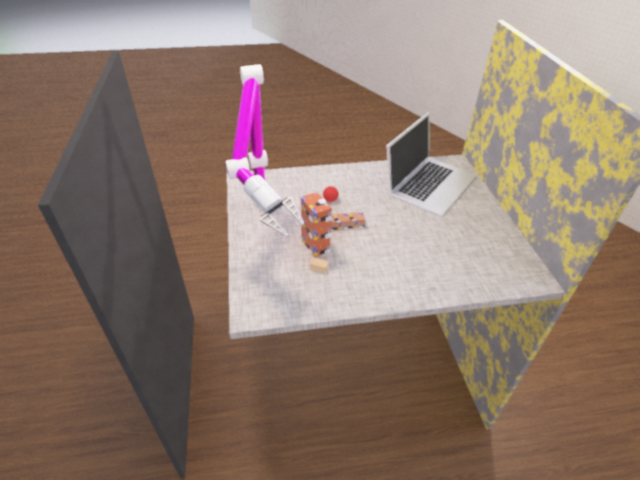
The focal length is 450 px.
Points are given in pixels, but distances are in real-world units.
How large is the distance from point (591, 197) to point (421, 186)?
0.631 m

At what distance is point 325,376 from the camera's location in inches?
84.99

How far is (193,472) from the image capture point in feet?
6.001

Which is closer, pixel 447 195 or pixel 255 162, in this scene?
pixel 255 162

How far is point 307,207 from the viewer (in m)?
1.373

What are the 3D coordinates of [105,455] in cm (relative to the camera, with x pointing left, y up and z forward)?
(89.8, -90.2, 187.3)

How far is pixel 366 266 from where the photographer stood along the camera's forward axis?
1.436 meters

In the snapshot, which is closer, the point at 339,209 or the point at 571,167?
the point at 571,167

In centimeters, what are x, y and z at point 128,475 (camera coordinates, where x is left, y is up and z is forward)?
(77.8, -95.6, 181.7)

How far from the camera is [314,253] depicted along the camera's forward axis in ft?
4.754

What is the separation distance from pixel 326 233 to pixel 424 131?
0.687 meters

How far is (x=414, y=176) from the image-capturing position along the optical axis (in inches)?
70.53

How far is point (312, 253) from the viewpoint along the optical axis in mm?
1465

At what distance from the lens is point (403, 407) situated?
6.723ft

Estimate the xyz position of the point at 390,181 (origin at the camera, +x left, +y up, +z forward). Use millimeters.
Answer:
(-264, 219, 1677)

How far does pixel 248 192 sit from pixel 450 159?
1.051 m

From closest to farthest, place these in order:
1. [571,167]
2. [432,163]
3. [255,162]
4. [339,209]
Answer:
[571,167] < [255,162] < [339,209] < [432,163]

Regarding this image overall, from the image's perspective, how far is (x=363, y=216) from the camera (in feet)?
5.125

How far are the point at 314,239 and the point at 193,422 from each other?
113.2 centimetres

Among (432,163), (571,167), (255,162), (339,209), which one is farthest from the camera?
(432,163)

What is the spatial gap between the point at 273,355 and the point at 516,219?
1309 mm

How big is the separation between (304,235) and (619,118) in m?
0.920
